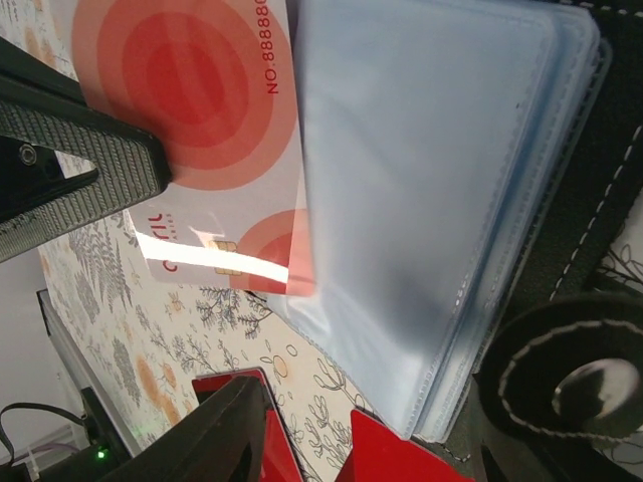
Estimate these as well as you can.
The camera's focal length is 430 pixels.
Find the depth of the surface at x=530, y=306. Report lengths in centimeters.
7.6 cm.

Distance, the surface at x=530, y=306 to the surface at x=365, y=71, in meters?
0.055 m.

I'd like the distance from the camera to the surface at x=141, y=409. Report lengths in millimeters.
367 mm.

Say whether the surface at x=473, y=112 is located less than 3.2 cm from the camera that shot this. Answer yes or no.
No.

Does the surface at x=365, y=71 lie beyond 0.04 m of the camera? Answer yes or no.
Yes.

